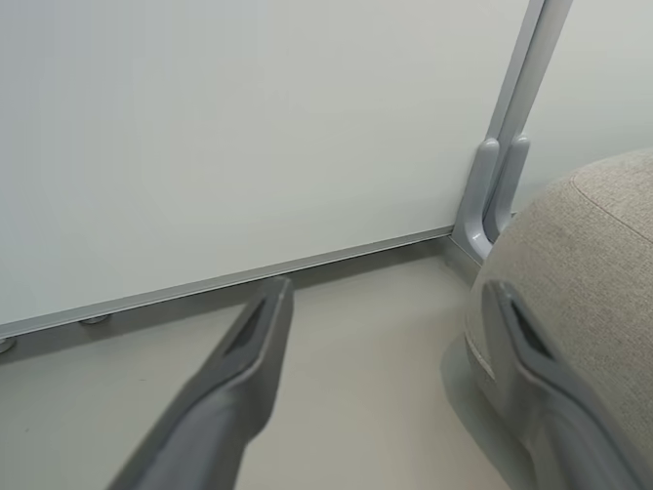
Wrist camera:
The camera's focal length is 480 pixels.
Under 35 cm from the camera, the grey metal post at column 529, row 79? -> no
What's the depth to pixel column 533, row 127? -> around 73.8 cm
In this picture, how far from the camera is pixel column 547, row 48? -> around 65.4 cm
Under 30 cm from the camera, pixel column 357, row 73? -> no
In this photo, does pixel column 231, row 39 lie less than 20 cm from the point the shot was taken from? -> no
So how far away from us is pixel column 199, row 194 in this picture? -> around 54.5 cm
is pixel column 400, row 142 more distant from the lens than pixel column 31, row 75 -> yes
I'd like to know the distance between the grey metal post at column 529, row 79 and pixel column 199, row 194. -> around 49.4 cm
